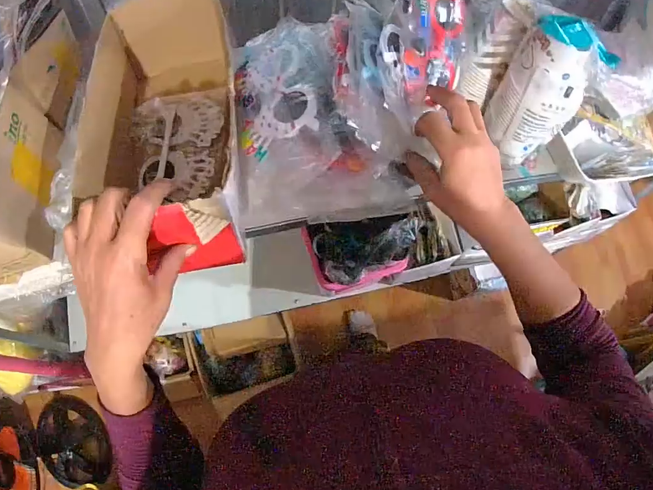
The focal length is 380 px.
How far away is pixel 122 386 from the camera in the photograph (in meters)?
0.254

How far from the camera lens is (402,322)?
1448 mm

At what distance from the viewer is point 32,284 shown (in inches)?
13.12

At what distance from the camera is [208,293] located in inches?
33.91

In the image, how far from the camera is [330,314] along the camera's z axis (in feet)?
4.583

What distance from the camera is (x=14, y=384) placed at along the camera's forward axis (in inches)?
25.80

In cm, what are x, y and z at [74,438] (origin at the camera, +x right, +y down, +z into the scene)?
(-91.9, 70.6, 104.0)

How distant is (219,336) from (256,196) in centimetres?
70.0

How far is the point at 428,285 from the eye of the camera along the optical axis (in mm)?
1366

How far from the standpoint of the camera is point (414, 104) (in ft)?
1.121

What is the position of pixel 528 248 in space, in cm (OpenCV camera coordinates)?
(19.6, 0.1, 33.2)

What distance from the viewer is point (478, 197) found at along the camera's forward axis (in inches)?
12.42

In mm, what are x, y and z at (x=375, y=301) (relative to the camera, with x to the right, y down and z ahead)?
(183, 209, 1413)

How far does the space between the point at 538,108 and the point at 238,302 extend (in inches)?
28.88
